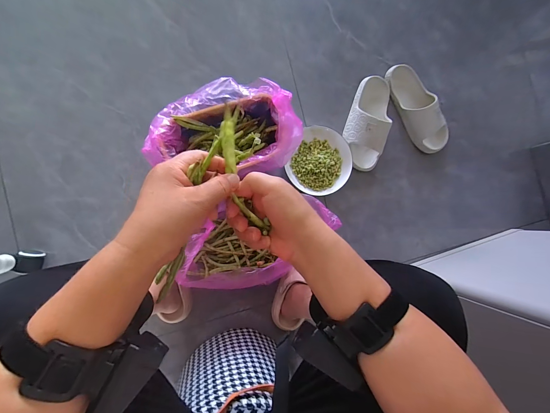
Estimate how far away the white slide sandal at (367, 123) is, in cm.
70.4
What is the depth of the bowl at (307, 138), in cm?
69.6
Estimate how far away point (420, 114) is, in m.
0.693
